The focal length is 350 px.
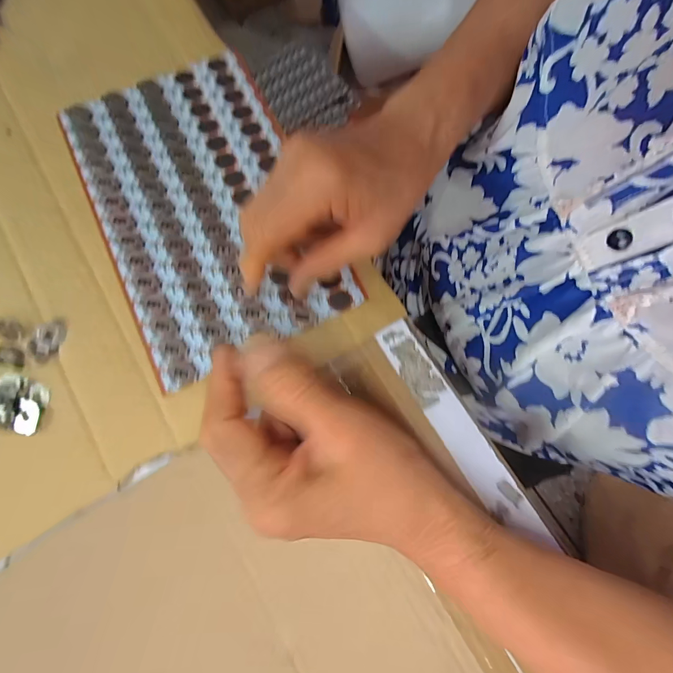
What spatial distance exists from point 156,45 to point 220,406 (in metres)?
0.33

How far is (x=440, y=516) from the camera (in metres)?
0.16

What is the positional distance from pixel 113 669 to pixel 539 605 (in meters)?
0.28

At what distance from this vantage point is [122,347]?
24.6 centimetres

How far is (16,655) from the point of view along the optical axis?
22.6cm

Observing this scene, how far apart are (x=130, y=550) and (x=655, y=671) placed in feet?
1.12

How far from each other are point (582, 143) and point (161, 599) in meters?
0.42

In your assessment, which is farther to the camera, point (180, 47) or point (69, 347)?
point (180, 47)

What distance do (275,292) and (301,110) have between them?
527 millimetres

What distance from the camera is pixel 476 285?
26.4 centimetres

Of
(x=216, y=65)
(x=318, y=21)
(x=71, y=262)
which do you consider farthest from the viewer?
(x=318, y=21)

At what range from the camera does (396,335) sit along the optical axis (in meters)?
0.25

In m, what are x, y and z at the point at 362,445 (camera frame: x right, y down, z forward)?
(0.012, 0.049, 0.157)

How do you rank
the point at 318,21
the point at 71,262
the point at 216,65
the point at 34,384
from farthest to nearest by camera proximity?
the point at 318,21 → the point at 216,65 → the point at 71,262 → the point at 34,384

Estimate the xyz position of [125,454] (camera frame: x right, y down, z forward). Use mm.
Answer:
(-139, 78, 229)

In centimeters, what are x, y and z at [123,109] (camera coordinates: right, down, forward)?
(-17.5, -18.5, 28.5)

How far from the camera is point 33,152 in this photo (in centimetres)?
27.9

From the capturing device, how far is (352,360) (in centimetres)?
24.9

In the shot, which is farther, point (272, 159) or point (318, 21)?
point (318, 21)

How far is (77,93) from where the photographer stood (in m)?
0.29

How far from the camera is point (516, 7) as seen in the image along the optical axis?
233 millimetres

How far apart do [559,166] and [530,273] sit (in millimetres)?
62

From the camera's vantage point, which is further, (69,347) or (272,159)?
(272,159)
